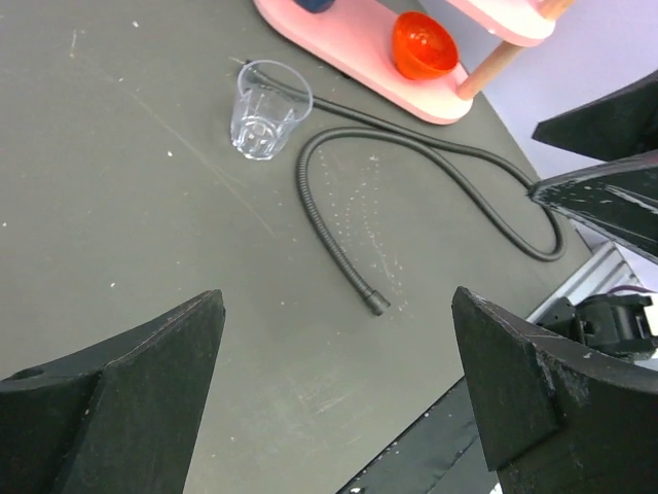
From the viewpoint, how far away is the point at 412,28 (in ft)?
1.98

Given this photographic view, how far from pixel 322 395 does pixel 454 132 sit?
0.48 meters

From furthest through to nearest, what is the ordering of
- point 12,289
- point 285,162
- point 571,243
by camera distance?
point 571,243, point 285,162, point 12,289

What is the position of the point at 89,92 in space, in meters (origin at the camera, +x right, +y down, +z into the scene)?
(-0.271, -0.172, 0.440)

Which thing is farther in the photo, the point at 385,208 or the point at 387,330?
the point at 385,208

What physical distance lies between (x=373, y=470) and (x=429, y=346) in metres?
0.16

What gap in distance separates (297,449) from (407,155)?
1.402 feet

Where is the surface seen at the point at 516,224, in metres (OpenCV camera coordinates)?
(0.301, -0.038, 0.659)

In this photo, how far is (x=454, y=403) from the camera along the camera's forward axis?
48.7 centimetres

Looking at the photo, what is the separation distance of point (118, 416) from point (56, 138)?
43.5 centimetres

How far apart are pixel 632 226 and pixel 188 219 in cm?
38.9

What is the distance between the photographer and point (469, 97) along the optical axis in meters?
0.67

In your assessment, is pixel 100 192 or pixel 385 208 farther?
pixel 385 208

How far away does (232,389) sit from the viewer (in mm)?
393

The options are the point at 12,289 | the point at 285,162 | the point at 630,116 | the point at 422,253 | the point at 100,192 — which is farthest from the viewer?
the point at 422,253

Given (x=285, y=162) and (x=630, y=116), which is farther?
(x=285, y=162)

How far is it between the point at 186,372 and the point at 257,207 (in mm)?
377

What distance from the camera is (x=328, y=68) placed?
0.61 metres

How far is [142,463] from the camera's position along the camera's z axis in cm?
8.7

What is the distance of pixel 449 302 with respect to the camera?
544mm

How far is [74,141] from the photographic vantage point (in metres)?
0.41

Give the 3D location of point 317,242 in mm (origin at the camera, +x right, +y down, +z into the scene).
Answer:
(-21, -7, 491)

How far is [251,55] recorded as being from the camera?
555 millimetres
